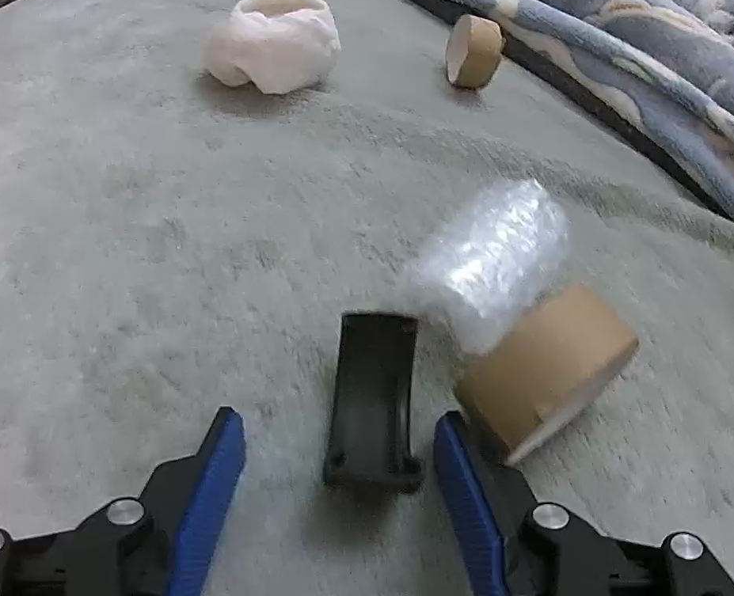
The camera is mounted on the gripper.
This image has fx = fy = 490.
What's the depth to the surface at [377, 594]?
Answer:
4 inches
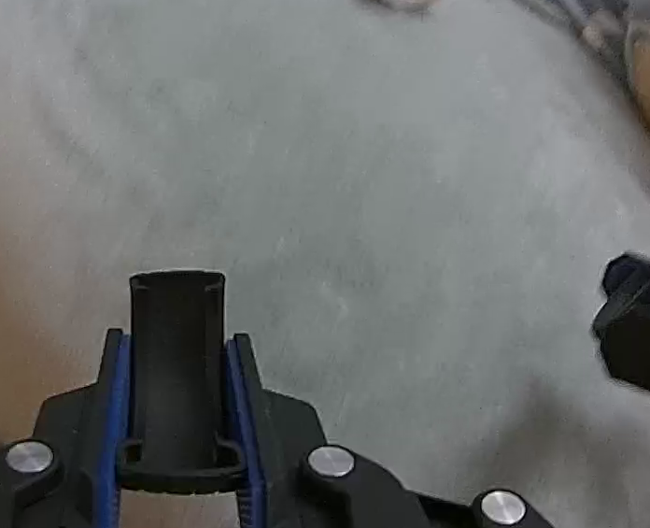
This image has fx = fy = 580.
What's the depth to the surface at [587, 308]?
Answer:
9 inches
